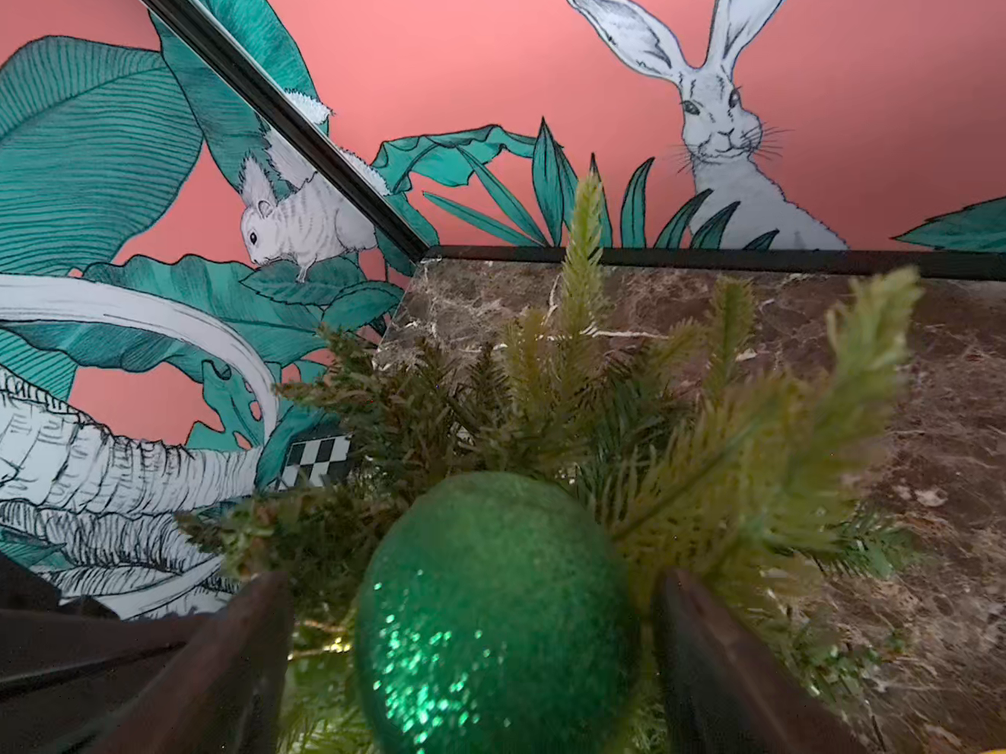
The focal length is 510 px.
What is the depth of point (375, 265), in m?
0.87
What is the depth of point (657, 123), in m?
0.47
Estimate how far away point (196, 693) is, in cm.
6.6
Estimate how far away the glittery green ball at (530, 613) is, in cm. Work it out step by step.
Real size ~ 5.1 cm
Opposite edges: (358, 613), (635, 613)
Size in the image = 635 - 358 = 277 px
Distance = focal length * real size / size in the image = 510 * 5.1 / 277 = 9.4 cm
